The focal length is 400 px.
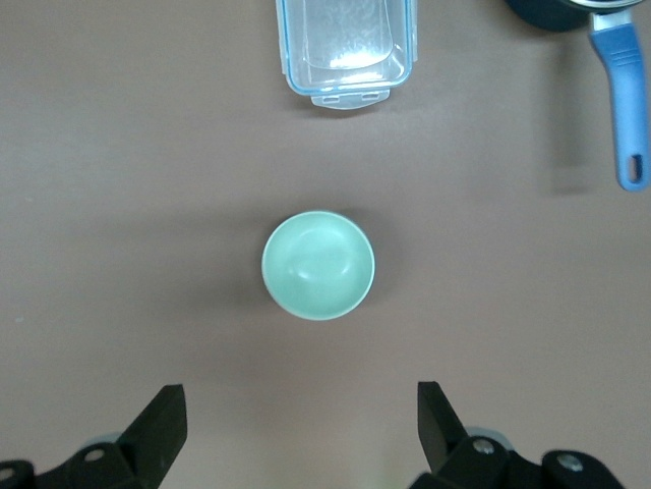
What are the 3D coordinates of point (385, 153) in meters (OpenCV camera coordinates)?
(0.072, -0.117, 0.497)

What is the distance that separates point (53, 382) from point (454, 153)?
659 millimetres

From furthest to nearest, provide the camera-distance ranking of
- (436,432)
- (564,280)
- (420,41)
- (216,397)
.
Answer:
(216,397)
(564,280)
(420,41)
(436,432)

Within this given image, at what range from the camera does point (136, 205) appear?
521mm

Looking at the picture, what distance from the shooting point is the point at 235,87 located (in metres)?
0.48

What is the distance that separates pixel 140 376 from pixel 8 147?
1.176 ft

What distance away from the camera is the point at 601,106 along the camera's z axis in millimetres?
469

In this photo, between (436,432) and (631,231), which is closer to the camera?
(436,432)

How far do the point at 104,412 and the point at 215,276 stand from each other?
0.916 ft

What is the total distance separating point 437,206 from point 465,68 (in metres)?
0.17

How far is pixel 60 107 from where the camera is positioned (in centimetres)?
49.6

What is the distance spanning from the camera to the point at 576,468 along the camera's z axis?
9.2 cm

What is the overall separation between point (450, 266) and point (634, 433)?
1.208ft

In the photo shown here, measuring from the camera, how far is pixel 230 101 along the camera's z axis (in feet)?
1.60

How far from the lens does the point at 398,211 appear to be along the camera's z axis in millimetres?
513

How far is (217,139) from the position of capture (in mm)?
500

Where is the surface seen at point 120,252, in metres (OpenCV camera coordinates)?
(-0.285, 0.008, 0.537)

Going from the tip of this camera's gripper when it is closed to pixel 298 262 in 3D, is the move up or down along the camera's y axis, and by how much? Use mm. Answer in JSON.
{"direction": "up", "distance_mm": 39}

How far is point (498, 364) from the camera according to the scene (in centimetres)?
54.8

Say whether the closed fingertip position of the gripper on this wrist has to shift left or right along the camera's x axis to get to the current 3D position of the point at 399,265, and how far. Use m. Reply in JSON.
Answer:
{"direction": "right", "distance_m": 0.106}

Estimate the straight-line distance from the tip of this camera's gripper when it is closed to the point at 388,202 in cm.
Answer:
37.7

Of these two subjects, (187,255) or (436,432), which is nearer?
(436,432)

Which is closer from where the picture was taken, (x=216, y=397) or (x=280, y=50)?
(x=280, y=50)

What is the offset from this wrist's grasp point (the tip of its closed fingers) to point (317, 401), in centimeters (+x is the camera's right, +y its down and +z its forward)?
(-0.4, 16.7, 40.8)

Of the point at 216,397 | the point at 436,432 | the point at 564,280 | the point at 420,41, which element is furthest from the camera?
the point at 216,397

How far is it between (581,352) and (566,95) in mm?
343

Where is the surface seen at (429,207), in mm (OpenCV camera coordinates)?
(132, -50, 510)
